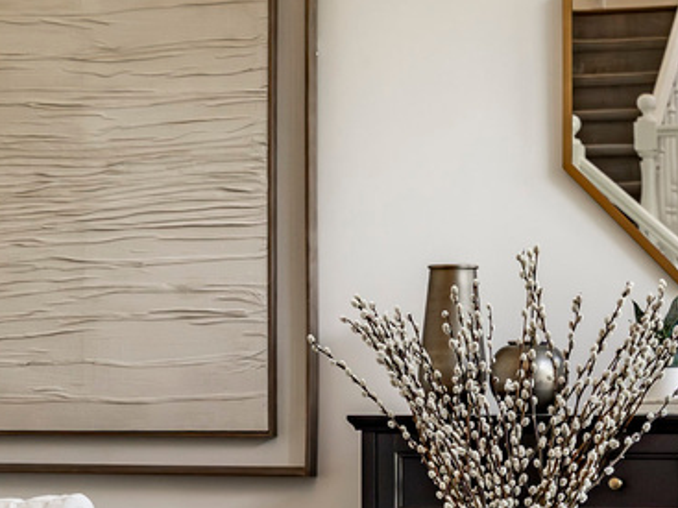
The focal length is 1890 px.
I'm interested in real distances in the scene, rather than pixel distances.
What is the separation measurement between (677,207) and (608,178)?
159mm

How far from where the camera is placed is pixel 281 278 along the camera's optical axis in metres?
4.16

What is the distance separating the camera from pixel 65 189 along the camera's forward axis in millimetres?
4300

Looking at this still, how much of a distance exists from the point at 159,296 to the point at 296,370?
0.36 m

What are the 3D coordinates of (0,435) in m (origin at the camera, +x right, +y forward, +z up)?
(-0.78, 4.31, -0.42)

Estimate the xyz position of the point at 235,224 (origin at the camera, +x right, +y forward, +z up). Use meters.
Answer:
(-0.23, 4.18, 0.06)

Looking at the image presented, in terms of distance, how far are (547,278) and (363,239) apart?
1.37 feet

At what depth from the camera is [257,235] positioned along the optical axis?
4.17 m

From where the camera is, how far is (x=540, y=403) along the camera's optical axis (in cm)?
353

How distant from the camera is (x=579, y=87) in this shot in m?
4.01

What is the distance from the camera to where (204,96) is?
13.9 feet

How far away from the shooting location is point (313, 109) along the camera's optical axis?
13.6 feet

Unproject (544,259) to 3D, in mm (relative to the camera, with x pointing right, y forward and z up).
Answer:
(432, 4010, -13)

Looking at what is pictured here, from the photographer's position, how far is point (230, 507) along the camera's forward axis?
13.6 feet

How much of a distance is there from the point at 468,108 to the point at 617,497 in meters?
1.02

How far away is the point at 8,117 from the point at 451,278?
47.7 inches

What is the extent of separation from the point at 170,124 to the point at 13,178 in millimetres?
400

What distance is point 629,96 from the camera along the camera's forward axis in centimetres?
398
